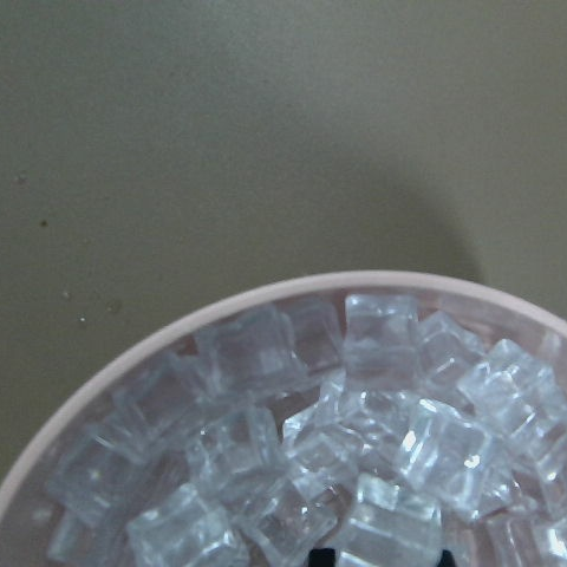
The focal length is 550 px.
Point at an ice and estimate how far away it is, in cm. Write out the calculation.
Pixel: (186, 532)
Opposite edges: (128, 525), (229, 525)
Apparent size = 229 - 128 = 101 px
Real size ≈ 3.1 cm
Distance = focal length * real size / apparent size = 550 * 3.1 / 101 = 16.9 cm
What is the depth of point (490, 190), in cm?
23.2
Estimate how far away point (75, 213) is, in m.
0.210
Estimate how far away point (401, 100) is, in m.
0.222
